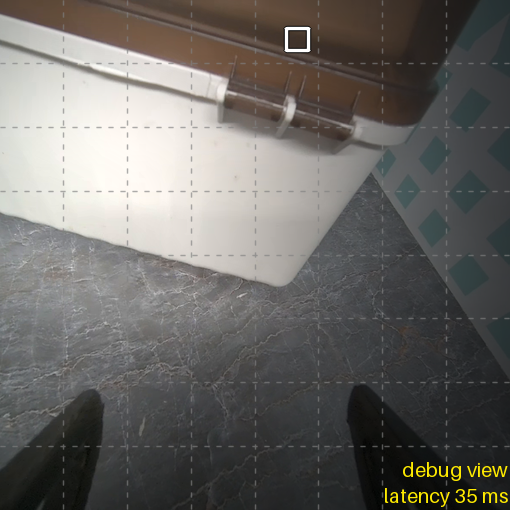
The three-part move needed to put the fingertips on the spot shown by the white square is 3 cm to the right, 11 cm up and 7 cm forward.
